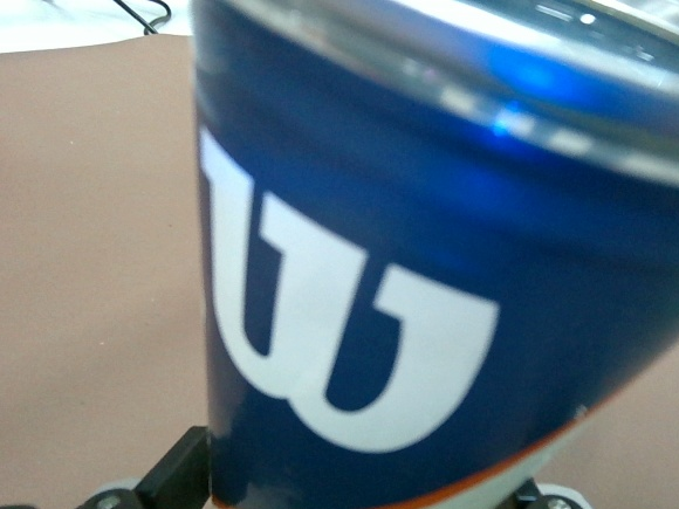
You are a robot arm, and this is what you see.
required TCP move to reach the can at (386, 294): Right 12mm; up 67mm; back 72mm
